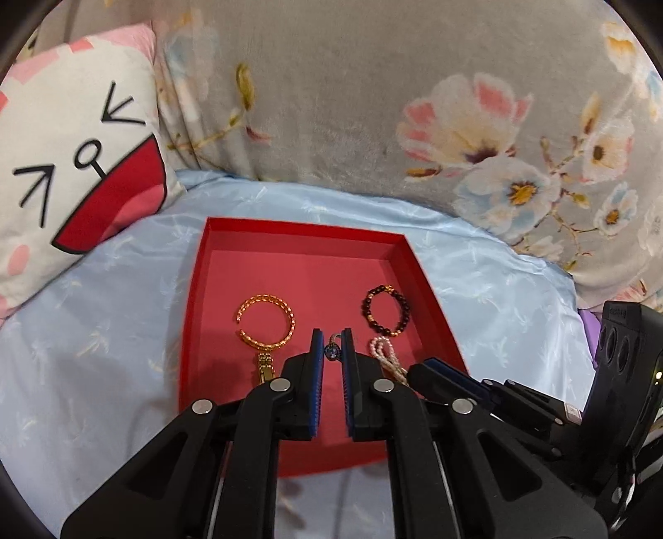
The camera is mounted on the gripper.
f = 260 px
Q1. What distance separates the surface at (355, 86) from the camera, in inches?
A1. 10.3 in.

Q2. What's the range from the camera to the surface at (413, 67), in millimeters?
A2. 229 mm.

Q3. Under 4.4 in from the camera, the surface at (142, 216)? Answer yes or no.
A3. No.

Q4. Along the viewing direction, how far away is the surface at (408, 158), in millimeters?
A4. 347 mm.

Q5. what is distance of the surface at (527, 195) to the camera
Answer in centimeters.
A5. 34.9 cm.

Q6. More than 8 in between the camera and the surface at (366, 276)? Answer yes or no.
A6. Yes.

